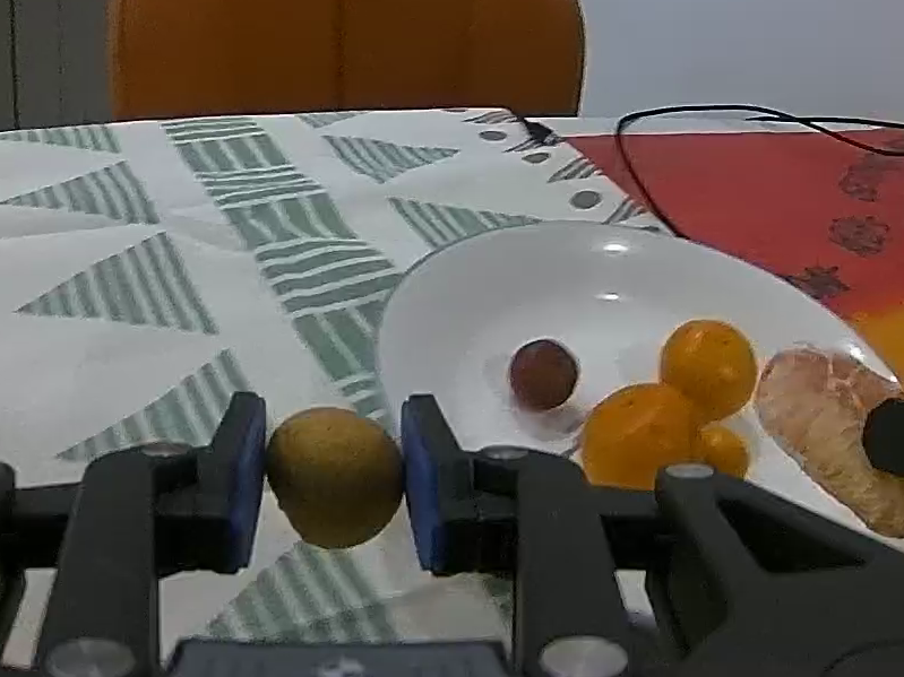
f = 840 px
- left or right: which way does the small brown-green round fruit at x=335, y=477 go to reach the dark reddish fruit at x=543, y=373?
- Right.
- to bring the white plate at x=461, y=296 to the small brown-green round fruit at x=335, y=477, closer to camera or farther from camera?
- Closer.
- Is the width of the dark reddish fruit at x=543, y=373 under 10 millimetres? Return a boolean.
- False
